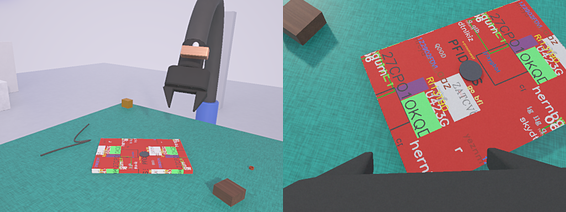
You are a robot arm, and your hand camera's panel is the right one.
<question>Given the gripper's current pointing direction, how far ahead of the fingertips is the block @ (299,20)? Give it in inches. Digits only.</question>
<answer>6.1</answer>
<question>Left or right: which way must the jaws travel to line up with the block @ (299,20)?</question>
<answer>left</answer>
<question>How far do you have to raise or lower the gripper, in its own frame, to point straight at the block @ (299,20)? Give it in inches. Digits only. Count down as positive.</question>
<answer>-3.2</answer>
